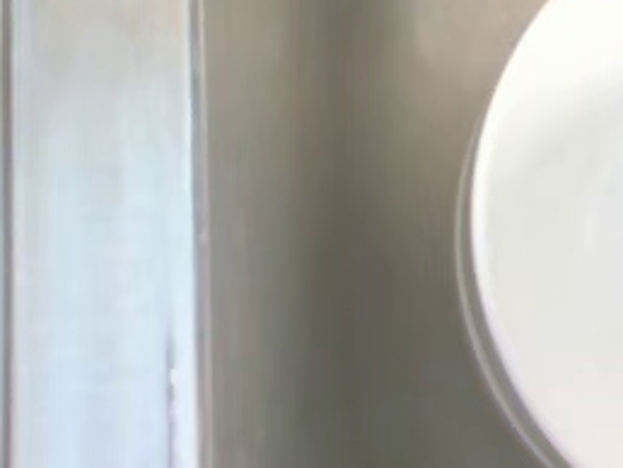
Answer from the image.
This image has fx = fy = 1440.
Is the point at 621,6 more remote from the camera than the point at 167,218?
Yep.
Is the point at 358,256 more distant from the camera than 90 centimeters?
Nope.
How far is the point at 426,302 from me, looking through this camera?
Approx. 41.0 centimeters.
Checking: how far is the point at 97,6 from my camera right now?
Approx. 22.9 centimeters.
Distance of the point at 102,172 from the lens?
Approx. 22.8 centimeters.
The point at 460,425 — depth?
Approx. 40.9 centimeters.
